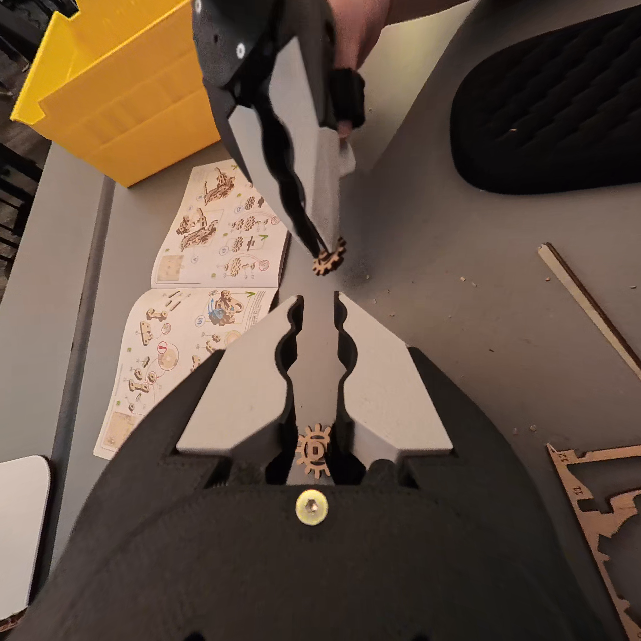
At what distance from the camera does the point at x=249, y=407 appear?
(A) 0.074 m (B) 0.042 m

A

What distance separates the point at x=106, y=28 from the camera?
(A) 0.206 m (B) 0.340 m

B

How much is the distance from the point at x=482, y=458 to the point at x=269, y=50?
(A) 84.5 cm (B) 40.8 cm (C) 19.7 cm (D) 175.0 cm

C

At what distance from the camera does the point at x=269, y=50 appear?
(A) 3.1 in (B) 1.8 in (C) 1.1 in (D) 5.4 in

D

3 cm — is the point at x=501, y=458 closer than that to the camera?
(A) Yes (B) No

B

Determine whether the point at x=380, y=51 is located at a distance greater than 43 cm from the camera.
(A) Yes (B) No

B

